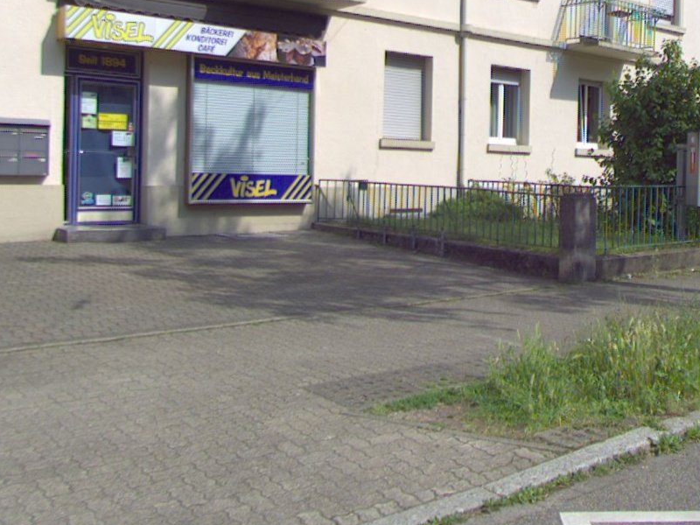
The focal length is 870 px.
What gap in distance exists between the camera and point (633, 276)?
1098cm

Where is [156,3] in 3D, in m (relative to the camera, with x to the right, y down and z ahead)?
(-2.87, -3.71, 13.07)

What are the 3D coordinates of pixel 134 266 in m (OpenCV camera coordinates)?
(-2.54, 0.03, 10.81)

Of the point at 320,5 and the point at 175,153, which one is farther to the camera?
the point at 320,5

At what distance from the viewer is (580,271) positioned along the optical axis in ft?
34.5

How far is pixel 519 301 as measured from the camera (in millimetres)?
9191

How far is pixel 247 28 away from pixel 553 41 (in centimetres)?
748

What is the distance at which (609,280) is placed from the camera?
10665mm

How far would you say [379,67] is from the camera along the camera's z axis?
52.0 feet

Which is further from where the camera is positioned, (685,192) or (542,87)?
(542,87)

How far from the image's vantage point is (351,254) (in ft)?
40.6

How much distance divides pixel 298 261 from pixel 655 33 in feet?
43.7

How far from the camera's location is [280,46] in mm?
14118

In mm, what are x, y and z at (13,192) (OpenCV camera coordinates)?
(-4561, -947, 12455)

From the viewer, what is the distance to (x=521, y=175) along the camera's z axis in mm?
18282

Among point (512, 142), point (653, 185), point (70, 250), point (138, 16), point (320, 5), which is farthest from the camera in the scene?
point (512, 142)

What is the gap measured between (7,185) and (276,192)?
4106 millimetres

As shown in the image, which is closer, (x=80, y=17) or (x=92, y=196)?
(x=80, y=17)

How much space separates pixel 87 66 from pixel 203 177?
2288mm

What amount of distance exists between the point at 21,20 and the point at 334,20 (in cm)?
520

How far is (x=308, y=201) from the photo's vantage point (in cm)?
1501

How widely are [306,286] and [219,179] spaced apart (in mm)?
4728

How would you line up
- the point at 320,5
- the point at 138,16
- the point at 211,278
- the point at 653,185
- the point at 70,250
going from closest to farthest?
1. the point at 211,278
2. the point at 70,250
3. the point at 138,16
4. the point at 653,185
5. the point at 320,5
